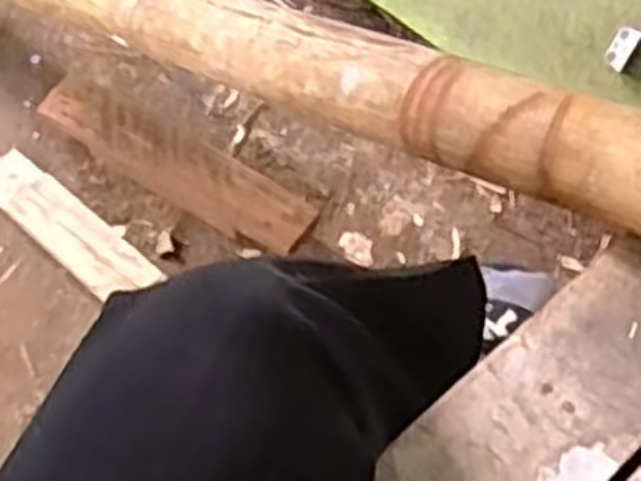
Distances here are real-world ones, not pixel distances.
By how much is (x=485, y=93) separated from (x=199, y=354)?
29.1 centimetres

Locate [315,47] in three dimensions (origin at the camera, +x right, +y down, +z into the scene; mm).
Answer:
(-3, -128, 675)

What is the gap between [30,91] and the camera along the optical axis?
1.127 meters

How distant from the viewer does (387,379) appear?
20.38 inches

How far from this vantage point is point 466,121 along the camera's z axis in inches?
23.45

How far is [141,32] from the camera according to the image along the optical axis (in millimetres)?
790

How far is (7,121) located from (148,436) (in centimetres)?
82.4

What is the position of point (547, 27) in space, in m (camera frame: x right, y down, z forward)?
(0.209, -0.196, 0.931)

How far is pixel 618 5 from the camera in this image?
34.92 inches

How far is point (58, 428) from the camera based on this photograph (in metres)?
0.371

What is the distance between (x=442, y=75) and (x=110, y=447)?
0.336 metres

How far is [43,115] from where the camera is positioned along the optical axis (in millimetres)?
1077

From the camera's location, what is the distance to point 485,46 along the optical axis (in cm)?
97.4

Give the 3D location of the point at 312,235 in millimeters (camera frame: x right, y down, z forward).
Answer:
(-7, -6, 998)

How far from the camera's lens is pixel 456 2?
989 millimetres
